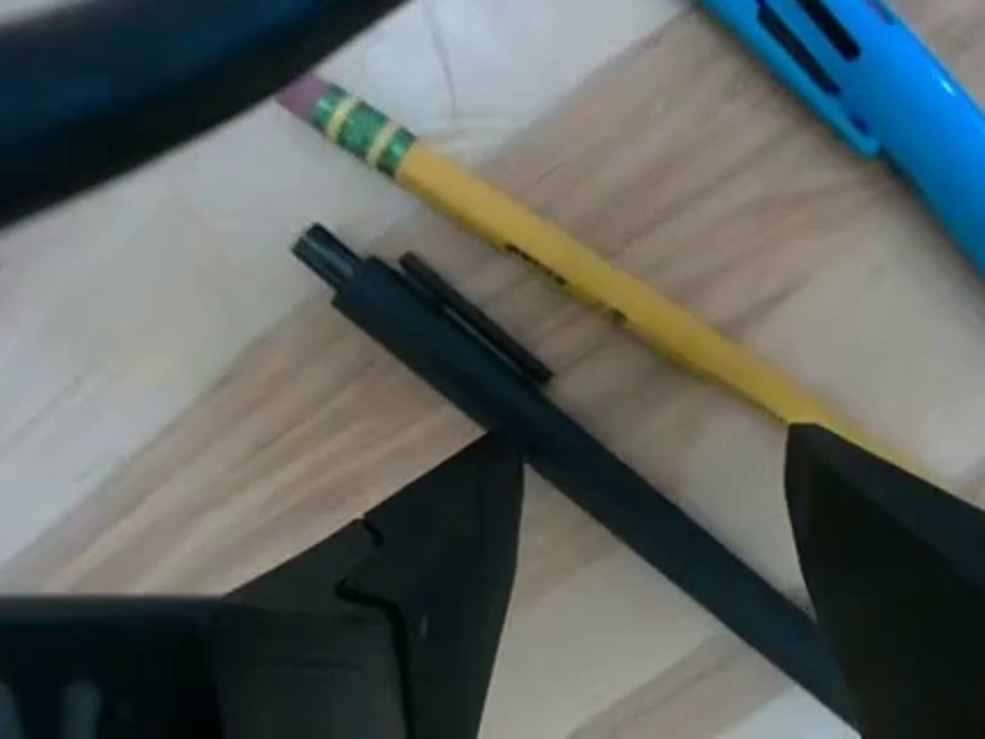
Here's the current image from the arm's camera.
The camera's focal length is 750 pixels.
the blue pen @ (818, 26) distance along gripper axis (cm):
2.0
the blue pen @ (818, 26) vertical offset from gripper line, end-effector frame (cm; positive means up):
+6.1
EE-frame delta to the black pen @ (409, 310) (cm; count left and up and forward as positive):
+3.7, +2.0, +0.9
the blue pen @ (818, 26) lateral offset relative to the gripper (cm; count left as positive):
-2.3
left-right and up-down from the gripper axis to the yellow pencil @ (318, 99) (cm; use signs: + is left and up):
+5.1, +5.0
